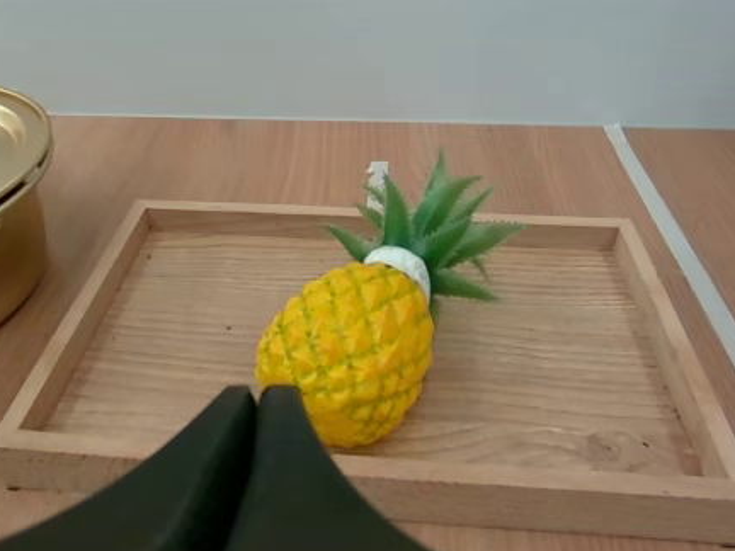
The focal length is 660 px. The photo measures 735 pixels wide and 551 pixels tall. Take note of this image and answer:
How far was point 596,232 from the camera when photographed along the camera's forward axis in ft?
1.107

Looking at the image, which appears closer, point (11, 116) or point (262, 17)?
point (11, 116)

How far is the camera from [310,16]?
428 mm

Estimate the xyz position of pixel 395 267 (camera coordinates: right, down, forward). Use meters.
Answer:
(0.010, -0.003, 0.249)

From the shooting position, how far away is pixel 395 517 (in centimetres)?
23.6

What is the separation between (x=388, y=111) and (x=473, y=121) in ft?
0.203

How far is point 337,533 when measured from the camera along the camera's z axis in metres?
0.067

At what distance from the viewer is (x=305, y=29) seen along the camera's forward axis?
43.4cm

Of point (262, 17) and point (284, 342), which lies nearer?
point (284, 342)

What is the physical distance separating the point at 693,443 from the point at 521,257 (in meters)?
0.121

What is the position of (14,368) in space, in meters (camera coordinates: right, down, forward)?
(-0.157, 0.041, 0.287)

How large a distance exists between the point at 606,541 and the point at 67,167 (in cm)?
37.3

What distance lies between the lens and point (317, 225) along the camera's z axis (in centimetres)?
34.4

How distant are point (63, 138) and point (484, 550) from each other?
15.28 inches

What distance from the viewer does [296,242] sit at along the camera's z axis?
346mm

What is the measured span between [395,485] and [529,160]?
0.894 ft

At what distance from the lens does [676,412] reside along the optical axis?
0.265 meters

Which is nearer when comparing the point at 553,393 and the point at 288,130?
the point at 553,393

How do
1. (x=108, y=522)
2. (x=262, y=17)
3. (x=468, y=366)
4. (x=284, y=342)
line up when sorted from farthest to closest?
(x=262, y=17) → (x=468, y=366) → (x=284, y=342) → (x=108, y=522)

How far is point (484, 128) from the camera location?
1.536 ft

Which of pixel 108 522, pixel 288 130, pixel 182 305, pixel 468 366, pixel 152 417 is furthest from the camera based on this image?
pixel 288 130

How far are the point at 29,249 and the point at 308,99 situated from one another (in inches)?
9.05

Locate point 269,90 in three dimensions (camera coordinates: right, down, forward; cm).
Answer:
(-7.0, -13.3, 46.4)
